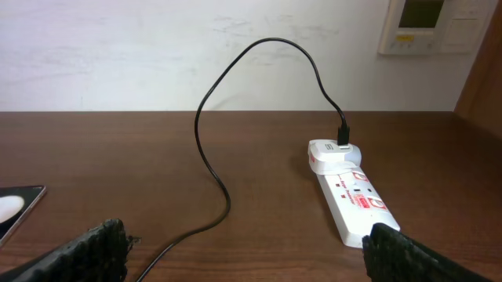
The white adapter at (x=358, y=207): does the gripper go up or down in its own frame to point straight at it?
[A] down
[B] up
[A] down
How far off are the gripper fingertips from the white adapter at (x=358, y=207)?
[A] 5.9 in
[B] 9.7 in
[B] 9.7 in
